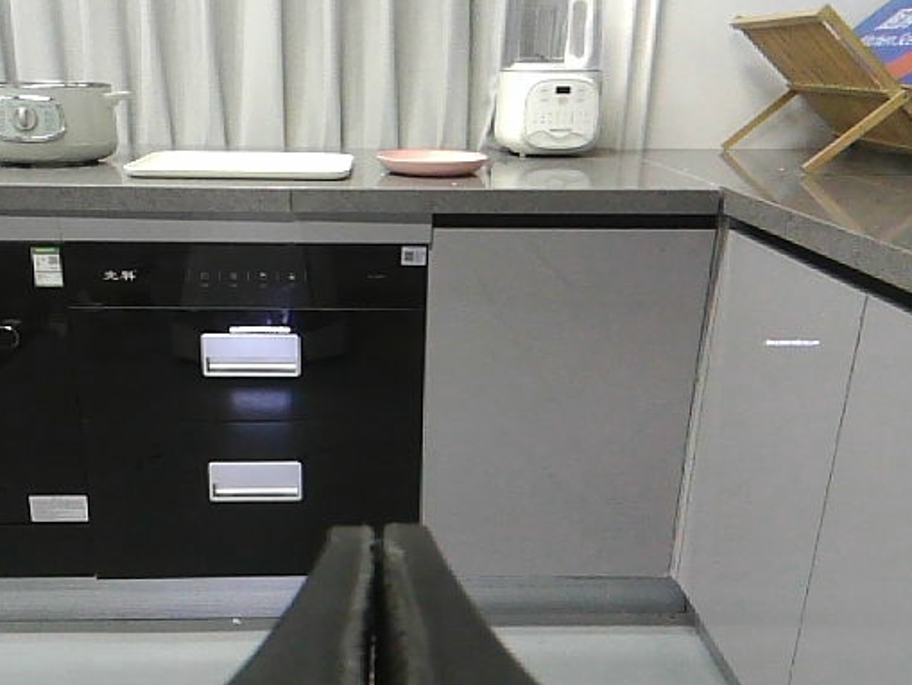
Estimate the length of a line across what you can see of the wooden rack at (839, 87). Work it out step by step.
Physical size ≈ 21.9 cm
Endpoints: (838, 154), (842, 19)
Size in pixels = √((842 - 838)² + (154 - 19)²) = 135 px
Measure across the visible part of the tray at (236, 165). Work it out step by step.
Physical size ≈ 38.5 cm
Endpoints: (126, 165), (352, 165)
Size in pixels = 352 - 126 = 226 px
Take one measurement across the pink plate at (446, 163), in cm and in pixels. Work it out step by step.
Physical size ≈ 18.4 cm
Endpoints: (380, 163), (486, 163)
Size in pixels = 486 - 380 = 106 px
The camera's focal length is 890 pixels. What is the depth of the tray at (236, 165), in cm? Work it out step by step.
Depth = focal length · physical size / size in pixels = 890 · 38.5 / 226 = 151.6 cm
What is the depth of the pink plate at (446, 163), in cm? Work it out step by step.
Depth = focal length · physical size / size in pixels = 890 · 18.4 / 106 = 154.5 cm
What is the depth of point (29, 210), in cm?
139.8
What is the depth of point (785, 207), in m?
1.209
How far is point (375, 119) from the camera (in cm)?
197.0
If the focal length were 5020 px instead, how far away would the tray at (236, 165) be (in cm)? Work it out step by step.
Depth = focal length · physical size / size in pixels = 5020 · 38.5 / 226 = 855.2 cm
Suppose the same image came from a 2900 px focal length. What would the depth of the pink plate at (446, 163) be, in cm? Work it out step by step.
Depth = focal length · physical size / size in pixels = 2900 · 18.4 / 106 = 503.4 cm
